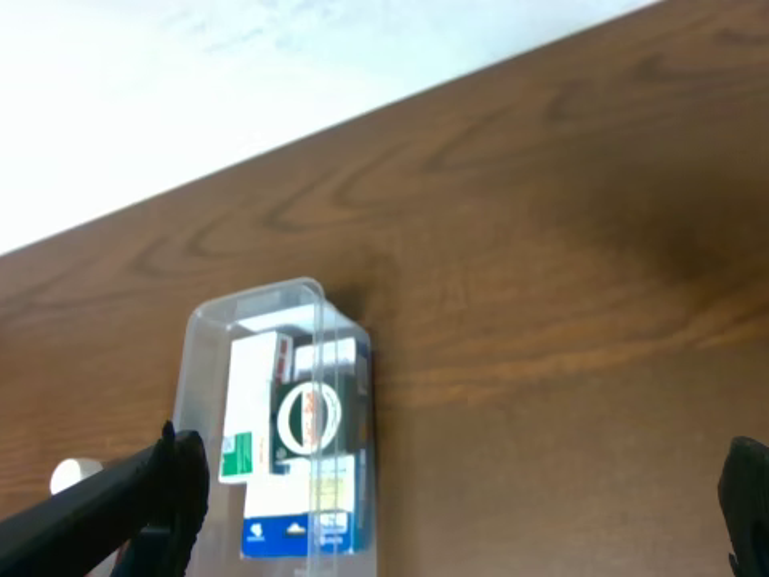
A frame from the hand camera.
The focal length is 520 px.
How far must you still advance to be level with the container seen at (x=284, y=306)?
Answer: 31.6 cm
left or right for the container seen at (x=284, y=306)
Answer: left
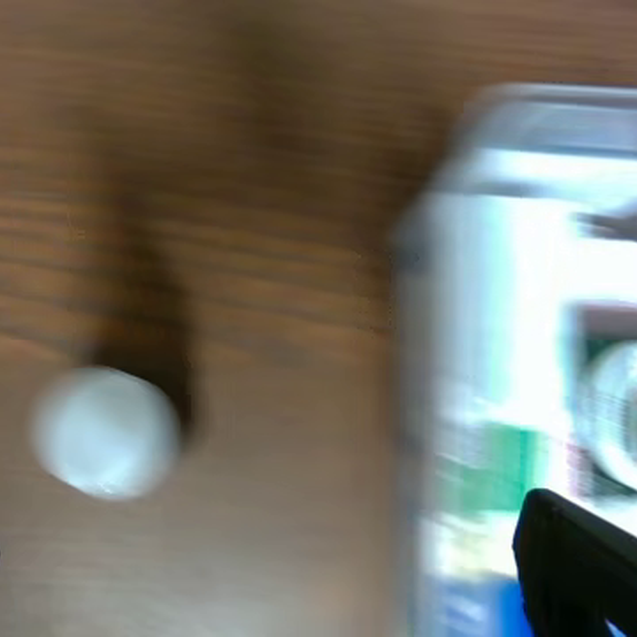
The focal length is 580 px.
How far must you still advance to be level with the white cap seen at (x=105, y=422)?
Answer: 4.6 cm
left or right for the white cap seen at (x=105, y=422)
Answer: left
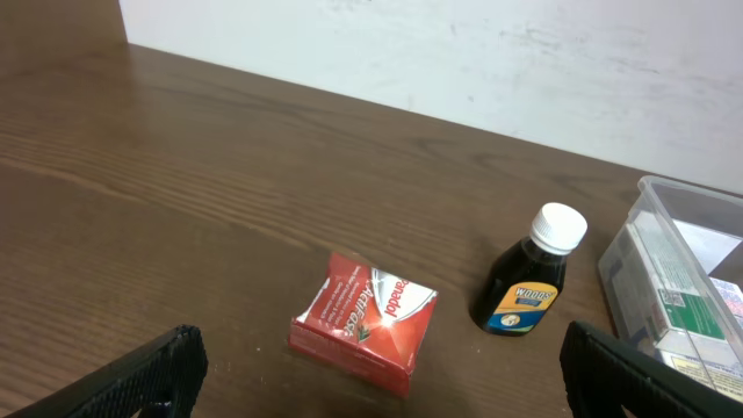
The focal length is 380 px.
How far must you still advance to be level with the container seen at (x=671, y=259)?
Answer: 18.1 cm
left or right for the container seen at (x=671, y=259)
Answer: right
